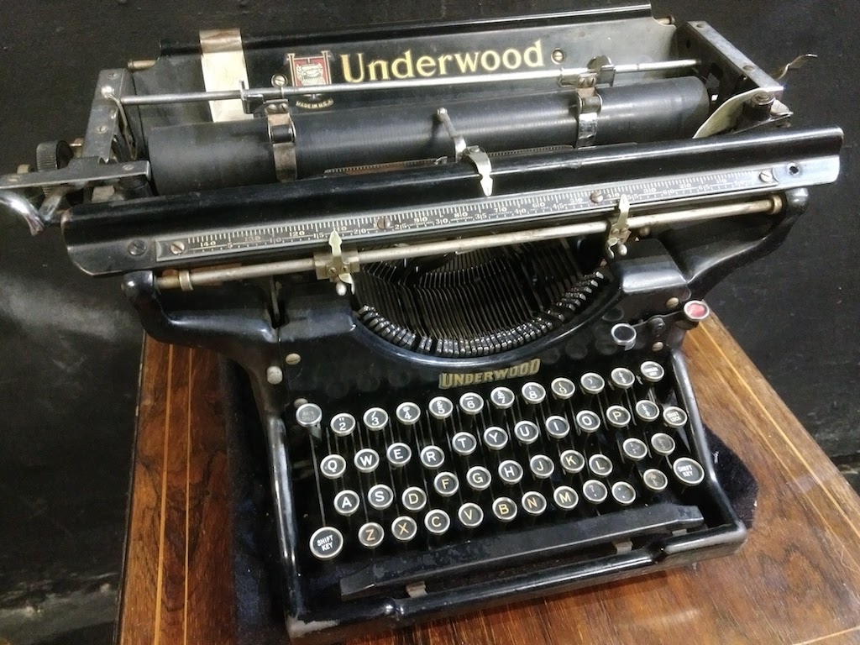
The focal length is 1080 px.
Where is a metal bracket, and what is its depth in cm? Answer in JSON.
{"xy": [223, 71], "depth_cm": 61.6}
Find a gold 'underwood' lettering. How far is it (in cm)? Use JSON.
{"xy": [440, 63], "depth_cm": 63.7}
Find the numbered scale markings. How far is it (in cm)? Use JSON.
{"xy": [476, 212], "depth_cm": 54.9}
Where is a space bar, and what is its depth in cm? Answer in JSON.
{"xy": [518, 547], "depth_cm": 58.9}
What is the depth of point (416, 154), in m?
0.59
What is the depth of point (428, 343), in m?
0.60
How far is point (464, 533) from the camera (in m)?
0.61
